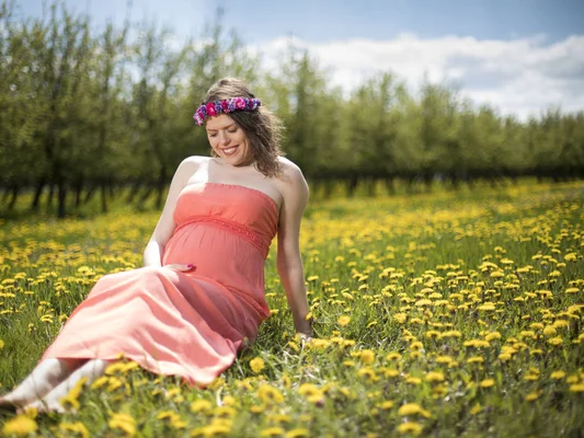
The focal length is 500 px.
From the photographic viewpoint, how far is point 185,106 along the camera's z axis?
2198cm

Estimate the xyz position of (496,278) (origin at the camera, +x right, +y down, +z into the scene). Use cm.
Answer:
(174, 51, 431)

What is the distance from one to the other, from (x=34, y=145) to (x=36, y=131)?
40.7 inches

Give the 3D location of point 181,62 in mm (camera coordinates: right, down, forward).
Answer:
(-4818, -6794, 21722)

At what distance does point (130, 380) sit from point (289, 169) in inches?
70.0

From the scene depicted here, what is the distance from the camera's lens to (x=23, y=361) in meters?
3.06

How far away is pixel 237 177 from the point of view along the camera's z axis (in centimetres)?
355

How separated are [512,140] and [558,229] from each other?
40438mm

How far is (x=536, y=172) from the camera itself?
57942 millimetres

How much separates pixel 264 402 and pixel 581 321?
2.06 m

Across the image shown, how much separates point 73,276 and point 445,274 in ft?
11.5

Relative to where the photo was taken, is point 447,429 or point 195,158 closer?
point 447,429

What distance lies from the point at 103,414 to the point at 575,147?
49.4 m

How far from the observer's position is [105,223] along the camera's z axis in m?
14.5

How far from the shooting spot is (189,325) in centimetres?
263

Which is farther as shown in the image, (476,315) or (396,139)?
(396,139)

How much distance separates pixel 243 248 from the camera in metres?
3.34

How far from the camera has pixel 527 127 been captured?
4853 cm

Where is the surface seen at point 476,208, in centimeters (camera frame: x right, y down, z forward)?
(464, -26, 1278)

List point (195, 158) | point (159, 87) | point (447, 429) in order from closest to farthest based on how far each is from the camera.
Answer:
point (447, 429)
point (195, 158)
point (159, 87)

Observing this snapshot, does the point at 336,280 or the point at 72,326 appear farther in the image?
the point at 336,280

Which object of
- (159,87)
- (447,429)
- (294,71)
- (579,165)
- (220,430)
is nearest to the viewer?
(220,430)

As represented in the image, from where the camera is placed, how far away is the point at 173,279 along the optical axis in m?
2.79
